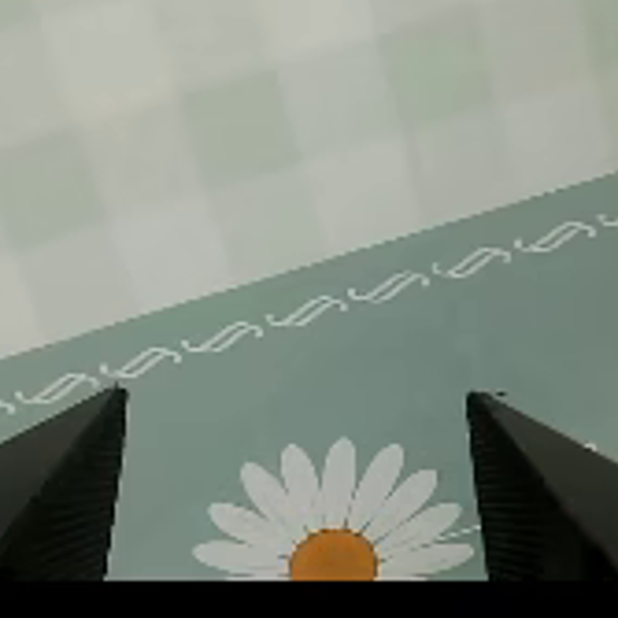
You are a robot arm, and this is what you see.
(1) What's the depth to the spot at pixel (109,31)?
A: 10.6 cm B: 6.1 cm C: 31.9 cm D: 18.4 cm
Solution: C: 31.9 cm
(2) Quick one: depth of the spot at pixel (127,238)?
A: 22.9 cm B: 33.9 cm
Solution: B: 33.9 cm
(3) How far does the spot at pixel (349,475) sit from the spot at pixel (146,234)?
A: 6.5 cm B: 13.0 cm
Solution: B: 13.0 cm
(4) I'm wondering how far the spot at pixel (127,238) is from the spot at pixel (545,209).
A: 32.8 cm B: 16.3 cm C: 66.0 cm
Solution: B: 16.3 cm
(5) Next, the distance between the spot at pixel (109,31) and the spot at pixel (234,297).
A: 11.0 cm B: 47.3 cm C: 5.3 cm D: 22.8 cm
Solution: A: 11.0 cm
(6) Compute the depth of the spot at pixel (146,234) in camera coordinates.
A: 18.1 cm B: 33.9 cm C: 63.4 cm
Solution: B: 33.9 cm
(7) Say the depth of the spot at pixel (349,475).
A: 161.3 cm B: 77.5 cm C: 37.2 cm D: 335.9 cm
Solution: C: 37.2 cm
